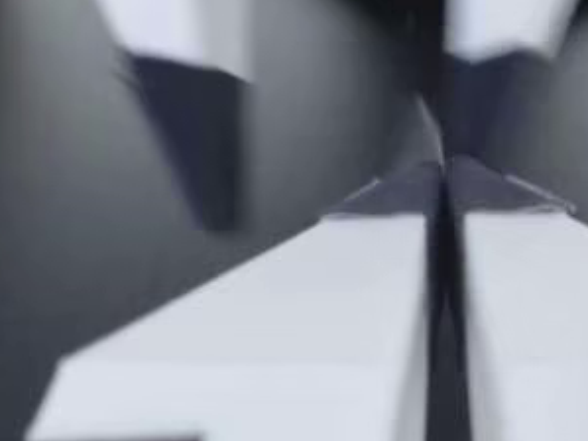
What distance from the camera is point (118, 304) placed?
1.379ft

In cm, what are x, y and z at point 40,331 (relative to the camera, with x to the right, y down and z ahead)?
(-7.9, 3.5, 41.3)

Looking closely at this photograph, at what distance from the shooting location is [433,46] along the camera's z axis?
51.9cm

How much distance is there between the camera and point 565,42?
52.3cm

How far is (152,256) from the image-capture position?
43.5cm

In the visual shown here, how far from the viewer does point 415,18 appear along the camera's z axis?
0.533 m

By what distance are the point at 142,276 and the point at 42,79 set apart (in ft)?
0.364

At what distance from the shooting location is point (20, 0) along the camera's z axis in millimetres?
533

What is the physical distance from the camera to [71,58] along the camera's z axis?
0.508 metres

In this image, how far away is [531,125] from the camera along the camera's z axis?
0.485m

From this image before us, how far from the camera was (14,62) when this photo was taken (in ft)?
1.658

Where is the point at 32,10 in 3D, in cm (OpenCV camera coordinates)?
(-10.7, -8.6, 52.9)

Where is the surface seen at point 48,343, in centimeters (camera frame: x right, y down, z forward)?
(-7.6, 3.8, 40.9)
